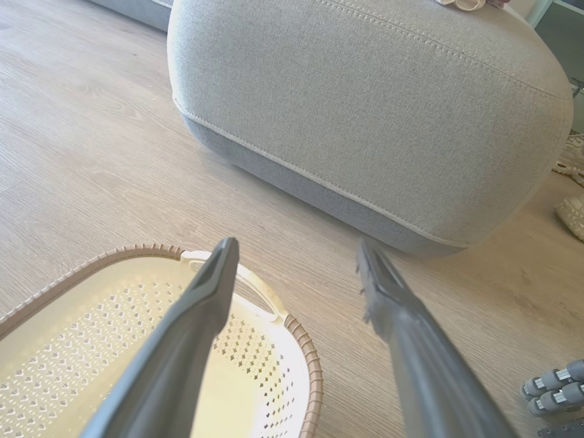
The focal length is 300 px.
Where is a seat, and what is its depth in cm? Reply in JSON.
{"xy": [370, 103], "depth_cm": 36.8}
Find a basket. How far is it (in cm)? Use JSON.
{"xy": [309, 365], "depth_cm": 24.0}
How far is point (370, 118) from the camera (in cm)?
37.7
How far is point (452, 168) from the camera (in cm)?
36.6
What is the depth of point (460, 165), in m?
0.361
